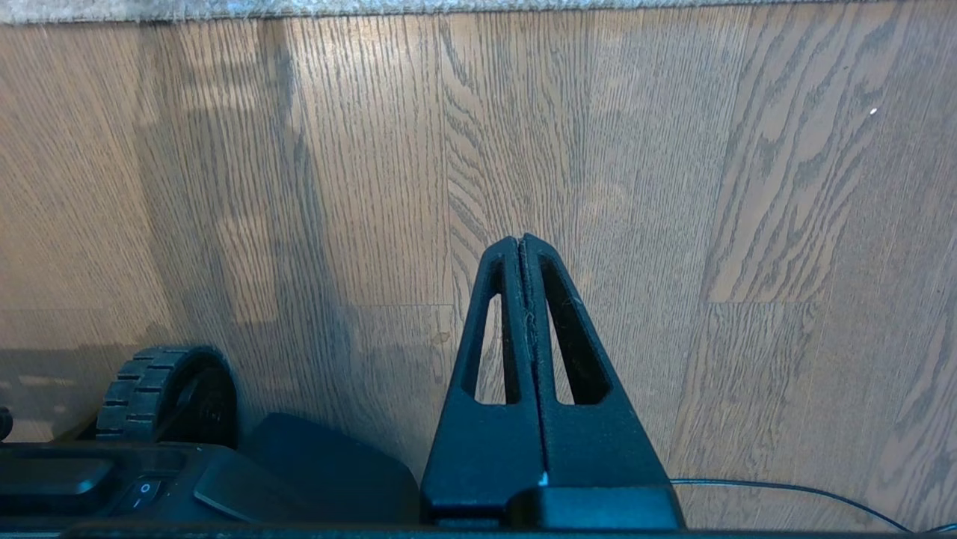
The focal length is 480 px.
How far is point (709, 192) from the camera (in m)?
0.434
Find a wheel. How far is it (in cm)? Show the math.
Location: (170, 394)
Endpoints: (106, 391), (235, 397)
Apparent size = sqrt((235 - 106)^2 + (397 - 391)^2) = 129 px
Real size: about 12.5 cm
Distance from the camera = focal length * real size / apparent size = 480 * 12.5 / 129 = 46.5 cm
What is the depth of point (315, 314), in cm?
50.7
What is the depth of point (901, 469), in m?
0.568
